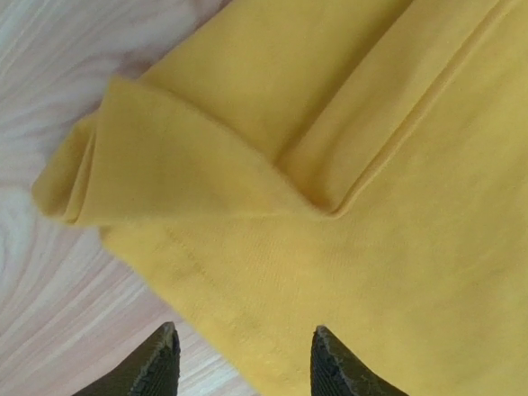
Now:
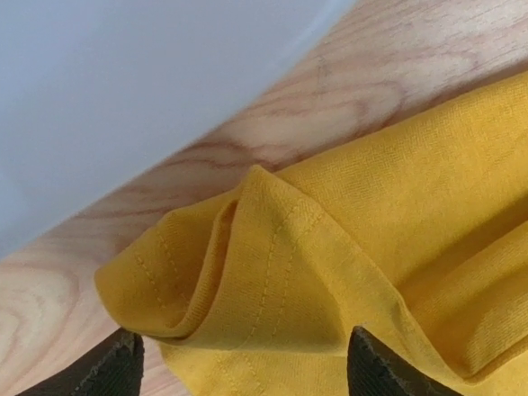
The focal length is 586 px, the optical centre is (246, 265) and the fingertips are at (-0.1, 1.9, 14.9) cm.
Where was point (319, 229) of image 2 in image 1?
[178, 117]
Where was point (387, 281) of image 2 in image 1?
[248, 146]
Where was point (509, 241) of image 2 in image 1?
[345, 90]
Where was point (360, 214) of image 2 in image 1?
[216, 94]
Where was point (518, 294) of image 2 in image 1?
[355, 132]
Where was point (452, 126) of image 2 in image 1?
out of view
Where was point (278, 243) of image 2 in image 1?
[145, 138]
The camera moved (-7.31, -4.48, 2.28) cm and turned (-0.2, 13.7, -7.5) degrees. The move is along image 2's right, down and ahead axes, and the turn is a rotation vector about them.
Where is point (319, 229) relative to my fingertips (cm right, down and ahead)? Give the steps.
Match in image 1: (178, 117)
Lens distortion: small
With the camera's turn undone = (178, 117) rotated by (0.2, -13.7, 7.5) degrees = (51, 89)
Disparity in x = 51 − 319 = -268 px
Pixels from centre = 51 − 246 = -195 px
Depth = (focal length × move right − pixels from centre × move ahead) / disparity = (586 × (-7.31) − (-195) × 2.28) / (-268) = (-4283.66 − (-444.6)) / (-268) = -3839.06 / (-268) = 14.3 cm
Right of the camera = (x − centre x) × depth / focal length = (319 − 246) × 14.3 / 586 = 1.8 cm
Down from the camera = (y − centre y) × depth / focal length = (229 − 265) × 14.3 / 586 = -0.9 cm
From the fingertips = (right, down, depth) − fingertips = (1.8, -0.9, 14.3) − (-0.1, 1.9, 14.9) = (1.9, -2.8, -0.6) cm
Is that point where the fingertips would close? no
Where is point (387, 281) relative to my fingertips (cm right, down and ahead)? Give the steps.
Match in image 1: (248, 146)
Lens distortion: small
With the camera's turn undone = (248, 146) rotated by (0.2, -13.7, 7.5) degrees = (122, 133)
Disparity in x = 122 − 387 = -265 px
Pixels from centre = 122 − 246 = -124 px
Depth = (focal length × move right − pixels from centre × move ahead) / disparity = (586 × (-7.31) − (-124) × 2.28) / (-265) = (-4283.66 − (-282.72)) / (-265) = -4000.94 / (-265) = 15.1 cm
Right of the camera = (x − centre x) × depth / focal length = (387 − 246) × 15.1 / 586 = 3.6 cm
Down from the camera = (y − centre y) × depth / focal length = (281 − 265) × 15.1 / 586 = 0.4 cm
From the fingertips = (right, down, depth) − fingertips = (3.6, 0.4, 15.1) − (-0.1, 1.9, 14.9) = (3.7, -1.5, 0.2) cm
Is that point where the fingertips would close? maybe
